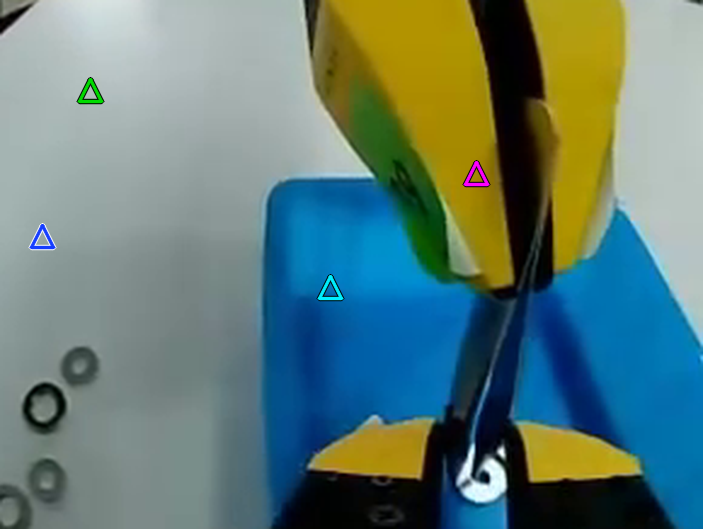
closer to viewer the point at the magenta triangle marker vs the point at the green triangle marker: The point at the magenta triangle marker
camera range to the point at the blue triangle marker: 20.6 cm
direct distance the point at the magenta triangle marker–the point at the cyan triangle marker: 12.6 cm
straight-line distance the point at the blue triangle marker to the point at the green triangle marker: 12.4 cm
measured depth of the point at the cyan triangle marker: 18.9 cm
